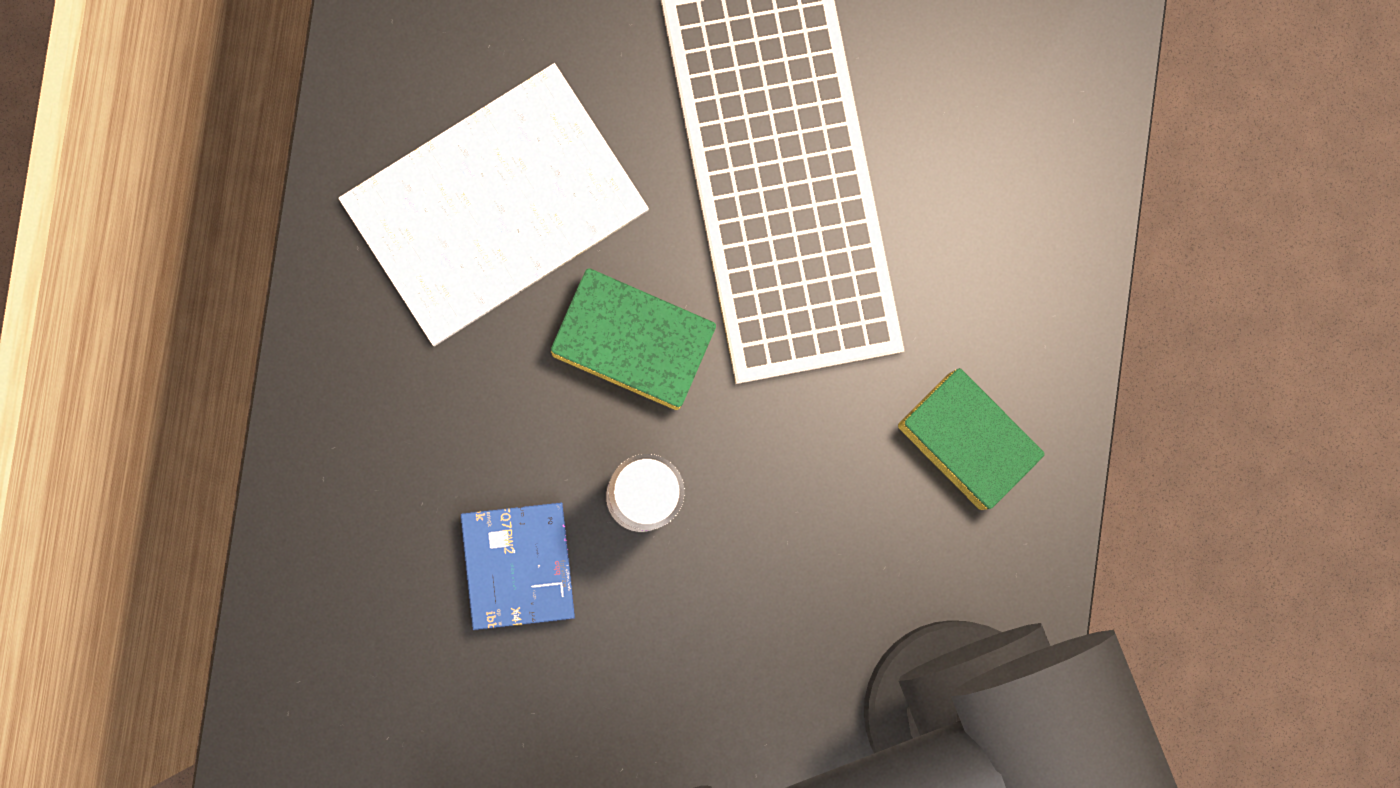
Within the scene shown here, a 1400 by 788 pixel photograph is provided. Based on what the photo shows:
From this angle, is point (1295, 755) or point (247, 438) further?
point (1295, 755)

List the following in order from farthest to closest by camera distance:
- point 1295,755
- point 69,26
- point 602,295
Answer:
point 1295,755 > point 602,295 > point 69,26

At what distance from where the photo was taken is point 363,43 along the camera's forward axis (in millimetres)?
1763

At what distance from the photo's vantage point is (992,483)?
172.3 cm

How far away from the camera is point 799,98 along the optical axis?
176.0 centimetres

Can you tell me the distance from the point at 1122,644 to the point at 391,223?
1.175 meters

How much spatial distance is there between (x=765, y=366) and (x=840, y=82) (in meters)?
0.225

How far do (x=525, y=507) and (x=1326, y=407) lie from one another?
1.234 metres

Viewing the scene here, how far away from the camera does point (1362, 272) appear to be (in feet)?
8.640

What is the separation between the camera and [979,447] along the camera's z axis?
5.658 ft

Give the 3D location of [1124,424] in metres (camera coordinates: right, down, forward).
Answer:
(0.478, 0.034, 2.606)

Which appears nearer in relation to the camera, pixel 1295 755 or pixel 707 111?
pixel 707 111

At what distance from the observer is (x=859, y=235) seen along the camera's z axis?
69.11 inches

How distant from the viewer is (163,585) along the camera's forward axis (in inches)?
85.68

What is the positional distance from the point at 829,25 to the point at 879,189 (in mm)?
131

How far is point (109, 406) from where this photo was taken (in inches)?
71.74

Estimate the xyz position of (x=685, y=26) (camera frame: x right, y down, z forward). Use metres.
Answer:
(-0.011, -0.280, 1.763)
